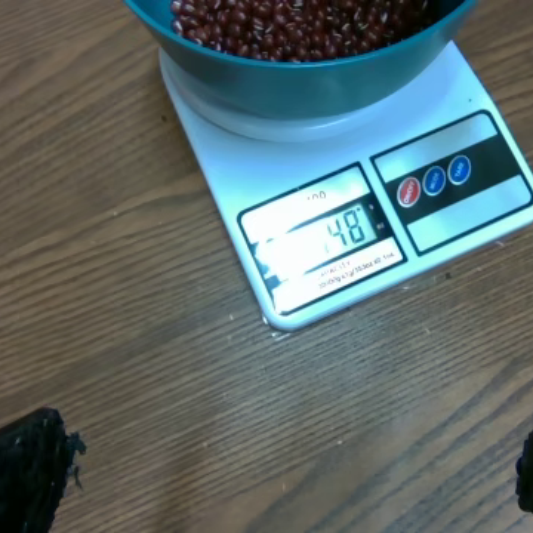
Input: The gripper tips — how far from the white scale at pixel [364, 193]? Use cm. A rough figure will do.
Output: About 16 centimeters.
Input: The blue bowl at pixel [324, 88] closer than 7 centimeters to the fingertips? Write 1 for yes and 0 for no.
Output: 0
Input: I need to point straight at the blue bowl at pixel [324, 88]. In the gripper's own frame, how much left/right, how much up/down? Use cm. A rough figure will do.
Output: 1 centimeter to the right; 5 centimeters up.
